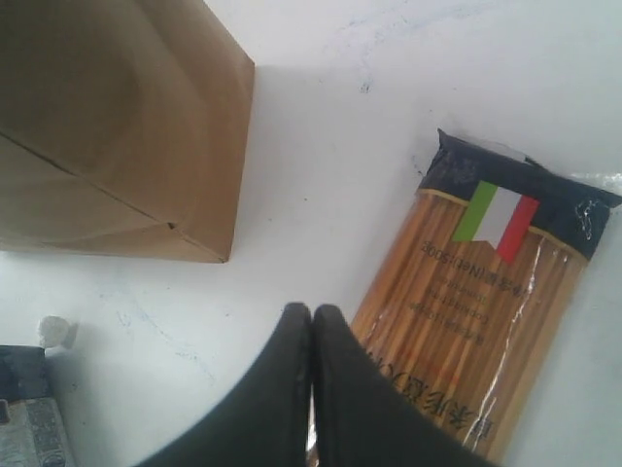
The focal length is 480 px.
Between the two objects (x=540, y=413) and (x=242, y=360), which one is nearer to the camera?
(x=540, y=413)

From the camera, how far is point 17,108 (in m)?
0.150

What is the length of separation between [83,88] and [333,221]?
16.2 centimetres

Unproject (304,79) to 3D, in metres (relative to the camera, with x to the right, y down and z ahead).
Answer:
(-0.003, -0.091, 0.329)

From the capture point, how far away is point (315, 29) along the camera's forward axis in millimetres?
340

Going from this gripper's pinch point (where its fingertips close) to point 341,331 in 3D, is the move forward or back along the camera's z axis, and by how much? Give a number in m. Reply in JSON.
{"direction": "back", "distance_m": 0.020}

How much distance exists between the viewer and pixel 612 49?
27.7cm

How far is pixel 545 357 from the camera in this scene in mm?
238

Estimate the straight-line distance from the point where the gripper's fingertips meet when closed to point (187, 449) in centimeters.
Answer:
6.1

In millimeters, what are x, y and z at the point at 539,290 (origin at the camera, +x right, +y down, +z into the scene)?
(108, 36, 227)

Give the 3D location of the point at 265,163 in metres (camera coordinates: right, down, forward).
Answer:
(-0.029, -0.032, 0.316)

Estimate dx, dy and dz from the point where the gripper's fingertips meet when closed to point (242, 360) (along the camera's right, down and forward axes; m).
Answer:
(-0.038, 0.054, 0.158)

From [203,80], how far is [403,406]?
0.713 ft

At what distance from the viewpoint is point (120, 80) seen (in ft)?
0.599

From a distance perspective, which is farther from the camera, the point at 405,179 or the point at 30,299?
the point at 30,299

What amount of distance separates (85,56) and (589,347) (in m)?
0.253

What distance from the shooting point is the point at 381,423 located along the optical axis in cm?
6.9

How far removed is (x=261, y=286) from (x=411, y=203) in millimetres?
102

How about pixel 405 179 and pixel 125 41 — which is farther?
pixel 405 179

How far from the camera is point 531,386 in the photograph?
0.225 metres

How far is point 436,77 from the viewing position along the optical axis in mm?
302

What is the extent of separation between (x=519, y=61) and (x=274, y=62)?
0.160 meters

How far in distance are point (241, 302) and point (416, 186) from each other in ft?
0.412

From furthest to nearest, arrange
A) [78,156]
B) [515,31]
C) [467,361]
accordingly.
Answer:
1. [515,31]
2. [467,361]
3. [78,156]

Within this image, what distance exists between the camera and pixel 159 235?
0.249 m

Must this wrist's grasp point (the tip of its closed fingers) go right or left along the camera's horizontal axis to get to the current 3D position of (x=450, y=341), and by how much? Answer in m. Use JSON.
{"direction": "right", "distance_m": 0.067}

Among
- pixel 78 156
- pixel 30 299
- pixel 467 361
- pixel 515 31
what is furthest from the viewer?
pixel 30 299
